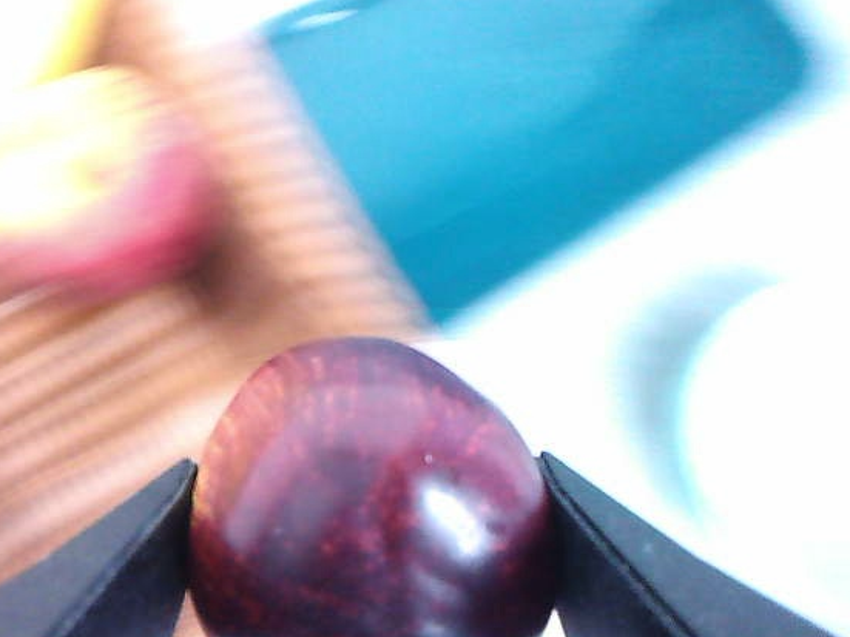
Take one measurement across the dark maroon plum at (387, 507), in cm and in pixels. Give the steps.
Physical size ≈ 5.3 cm
Endpoints: (195, 507), (549, 507)
Size in the image = 549 - 195 = 354 px
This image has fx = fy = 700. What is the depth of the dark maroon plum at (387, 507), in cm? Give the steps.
Distance = focal length * physical size / size in the image = 700 * 5.3 / 354 = 10.5 cm
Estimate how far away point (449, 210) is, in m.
0.30
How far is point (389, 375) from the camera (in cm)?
11.3
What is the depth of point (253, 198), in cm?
24.9
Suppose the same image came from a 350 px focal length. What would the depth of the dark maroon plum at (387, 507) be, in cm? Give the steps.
Distance = focal length * physical size / size in the image = 350 * 5.3 / 354 = 5.2 cm
